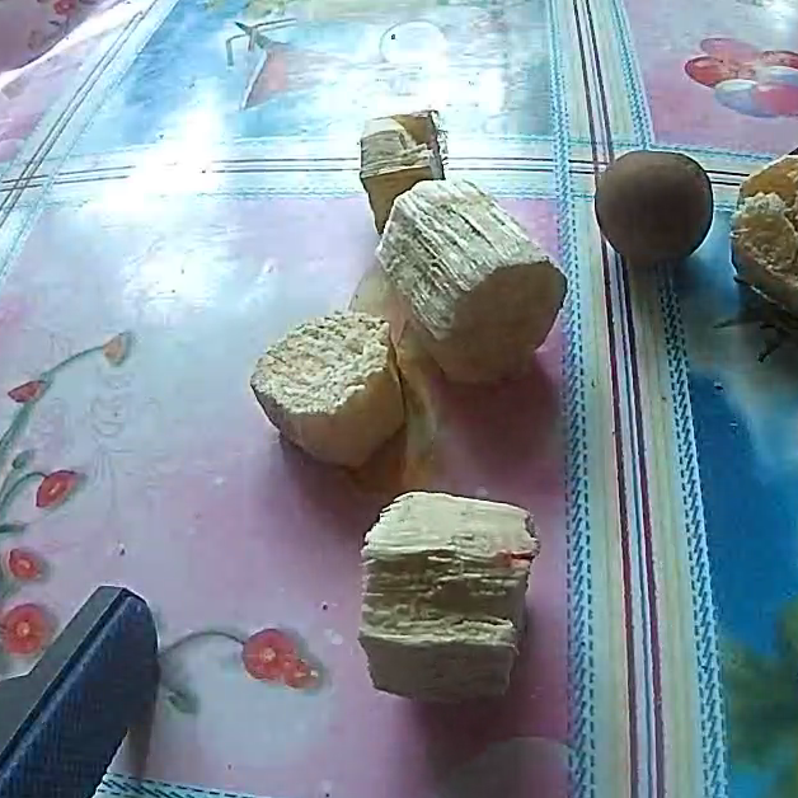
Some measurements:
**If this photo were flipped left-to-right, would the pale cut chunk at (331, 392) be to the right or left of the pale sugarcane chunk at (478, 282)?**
right

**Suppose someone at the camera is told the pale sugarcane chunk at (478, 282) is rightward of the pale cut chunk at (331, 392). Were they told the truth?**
yes

